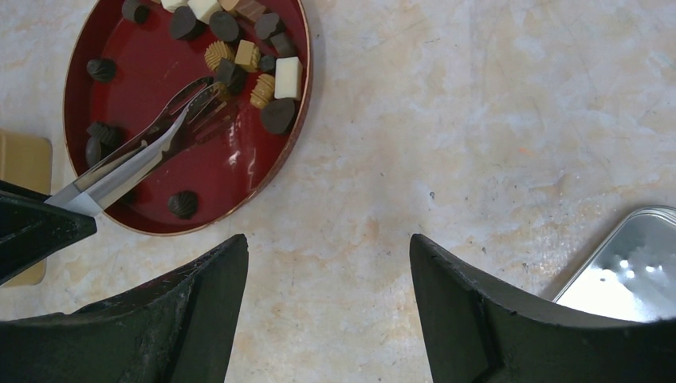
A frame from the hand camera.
Relative to the silver metal tin at pixel (620, 287), which way is the round red plate at pixel (226, 167) in the photo: right or left?
[A] left
[B] right

A

Is the silver metal tin at pixel (620, 287) a place that the round red plate at pixel (226, 167) reaches by moving closer to the camera or farther from the camera?
[A] farther
[B] closer

B

